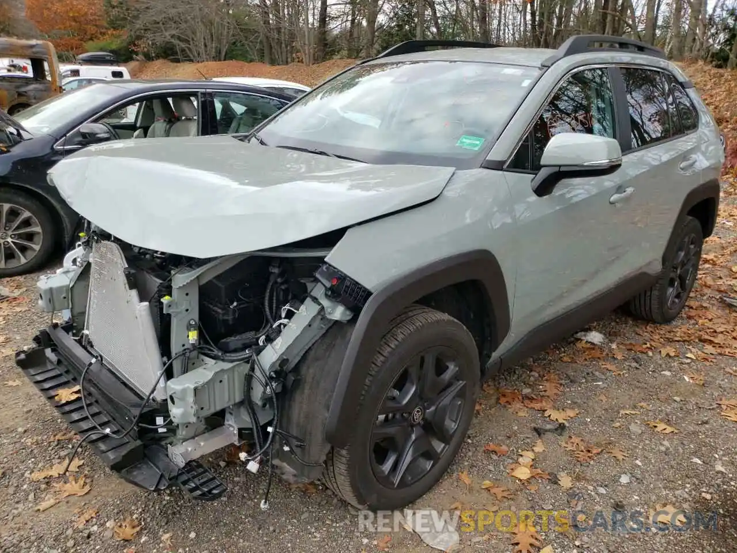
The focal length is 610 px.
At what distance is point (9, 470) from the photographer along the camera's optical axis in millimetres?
2893

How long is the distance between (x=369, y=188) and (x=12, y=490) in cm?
212

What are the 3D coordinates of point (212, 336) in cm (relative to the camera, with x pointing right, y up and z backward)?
(-63, -24, -245)

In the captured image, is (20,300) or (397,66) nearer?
(397,66)

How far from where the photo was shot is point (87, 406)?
2594mm

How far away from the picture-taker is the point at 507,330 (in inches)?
114

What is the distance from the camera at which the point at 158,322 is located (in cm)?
241

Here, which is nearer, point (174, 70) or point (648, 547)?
point (648, 547)

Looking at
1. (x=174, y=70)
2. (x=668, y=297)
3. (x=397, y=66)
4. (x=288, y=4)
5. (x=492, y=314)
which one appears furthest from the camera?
(x=174, y=70)

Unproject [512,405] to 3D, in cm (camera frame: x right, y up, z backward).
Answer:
(85, -76, -359)

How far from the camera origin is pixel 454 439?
9.31 ft

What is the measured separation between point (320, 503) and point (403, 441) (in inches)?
19.6

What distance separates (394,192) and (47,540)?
1993 millimetres

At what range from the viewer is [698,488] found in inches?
116

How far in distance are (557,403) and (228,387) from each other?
2199 millimetres

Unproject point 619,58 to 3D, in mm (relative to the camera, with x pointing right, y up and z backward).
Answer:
(1543, 1342, -3747)

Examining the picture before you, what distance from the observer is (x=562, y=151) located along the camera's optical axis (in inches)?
105

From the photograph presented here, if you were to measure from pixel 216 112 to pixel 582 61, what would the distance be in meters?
3.86

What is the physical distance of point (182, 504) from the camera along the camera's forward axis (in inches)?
106

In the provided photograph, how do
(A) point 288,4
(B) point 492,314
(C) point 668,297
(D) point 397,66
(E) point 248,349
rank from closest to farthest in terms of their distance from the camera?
(E) point 248,349
(B) point 492,314
(D) point 397,66
(C) point 668,297
(A) point 288,4

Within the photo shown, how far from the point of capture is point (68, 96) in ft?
20.0

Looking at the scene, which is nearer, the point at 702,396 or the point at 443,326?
the point at 443,326

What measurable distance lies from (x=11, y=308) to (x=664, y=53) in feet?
17.4
